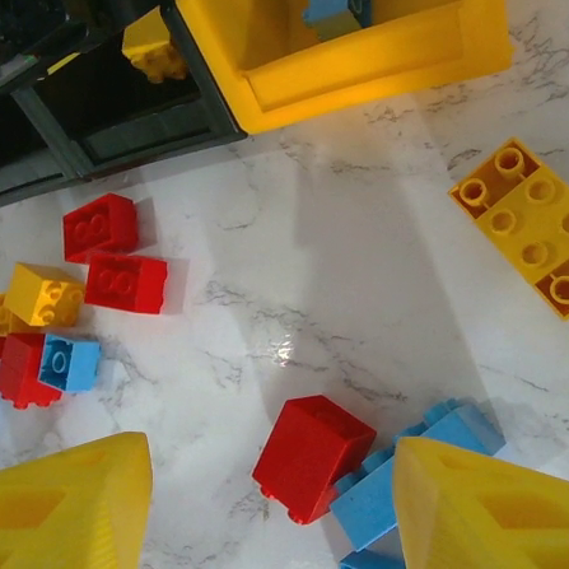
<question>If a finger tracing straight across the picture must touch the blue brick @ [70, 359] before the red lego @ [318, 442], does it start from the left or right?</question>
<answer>left</answer>
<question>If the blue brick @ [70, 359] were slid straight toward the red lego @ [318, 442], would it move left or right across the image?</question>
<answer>right</answer>
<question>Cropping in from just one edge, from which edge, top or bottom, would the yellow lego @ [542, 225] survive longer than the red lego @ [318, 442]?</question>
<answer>bottom</answer>
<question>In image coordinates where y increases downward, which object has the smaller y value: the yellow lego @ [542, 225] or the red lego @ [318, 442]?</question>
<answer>the yellow lego</answer>
